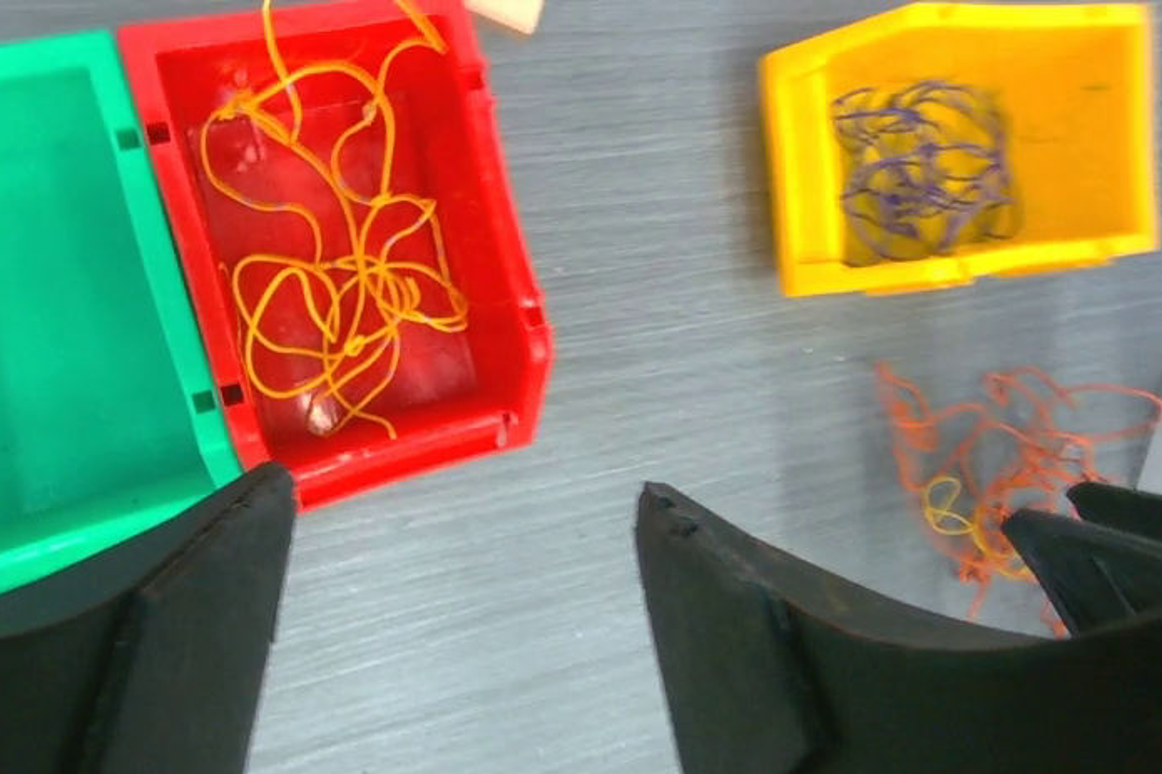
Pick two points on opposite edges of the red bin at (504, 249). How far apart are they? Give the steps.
Actual span: about 11.8 cm
Edge pixels: (186, 277), (507, 184)
Span in pixels = sqrt((507 - 186)^2 + (277 - 184)^2) = 334 px
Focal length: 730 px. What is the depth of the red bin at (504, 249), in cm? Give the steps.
Depth = focal length * actual span / span in pixels = 730 * 11.8 / 334 = 25.8 cm
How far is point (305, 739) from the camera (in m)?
0.34
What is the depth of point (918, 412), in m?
0.42
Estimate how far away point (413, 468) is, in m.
0.31
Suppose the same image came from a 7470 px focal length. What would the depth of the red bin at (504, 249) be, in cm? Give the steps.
Depth = focal length * actual span / span in pixels = 7470 * 11.8 / 334 = 263.9 cm
